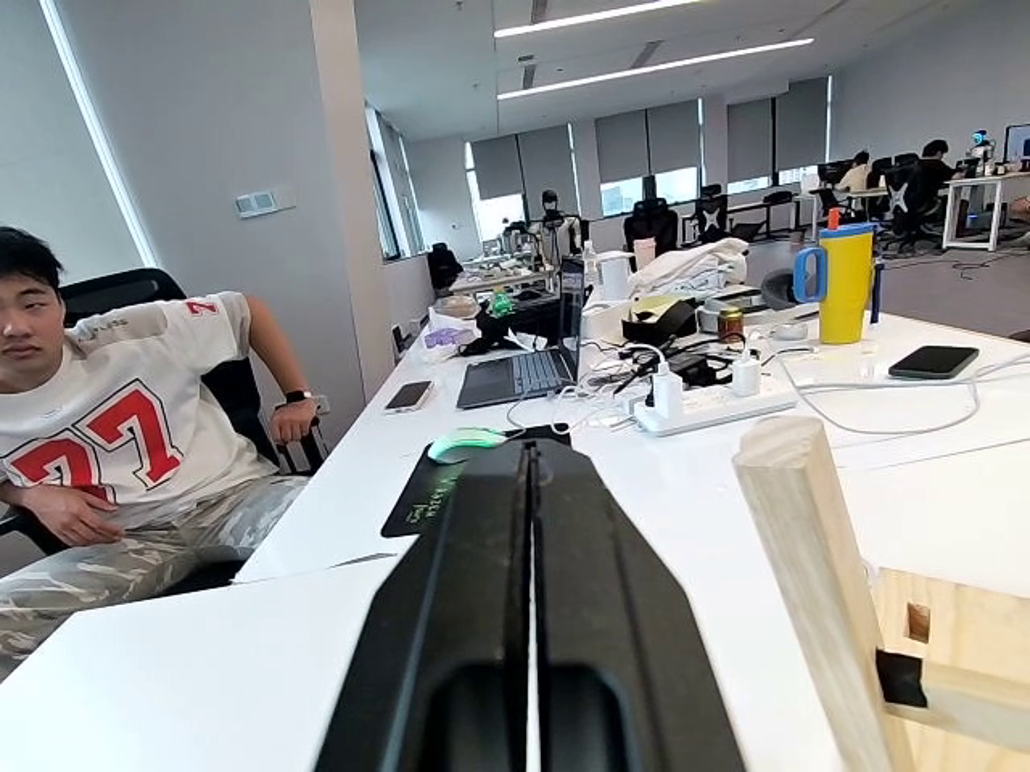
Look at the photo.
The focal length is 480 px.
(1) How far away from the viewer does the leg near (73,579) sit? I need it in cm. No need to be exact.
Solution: 98 centimeters.
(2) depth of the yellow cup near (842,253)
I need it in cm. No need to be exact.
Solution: Maybe 86 centimeters.
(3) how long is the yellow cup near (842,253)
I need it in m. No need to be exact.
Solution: Best guess, 0.20 meters.
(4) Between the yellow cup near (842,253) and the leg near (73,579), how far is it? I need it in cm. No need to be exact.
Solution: Estimated: 160 centimeters.
